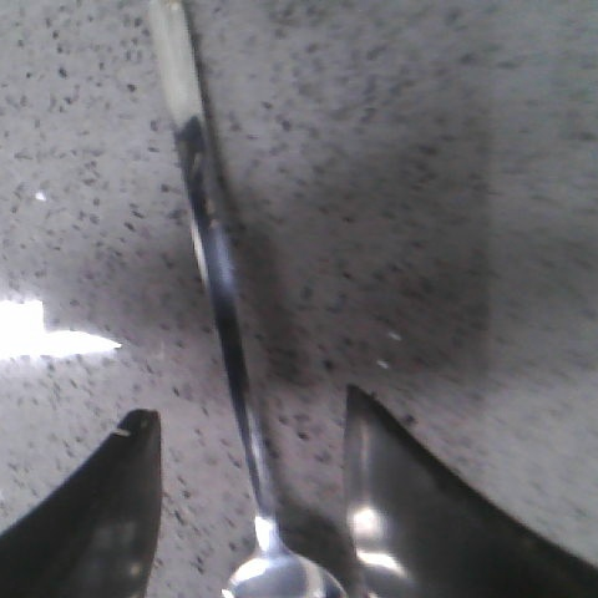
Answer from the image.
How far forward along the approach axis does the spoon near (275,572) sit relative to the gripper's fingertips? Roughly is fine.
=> approximately 4 cm
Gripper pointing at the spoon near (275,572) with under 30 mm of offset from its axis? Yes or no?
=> no
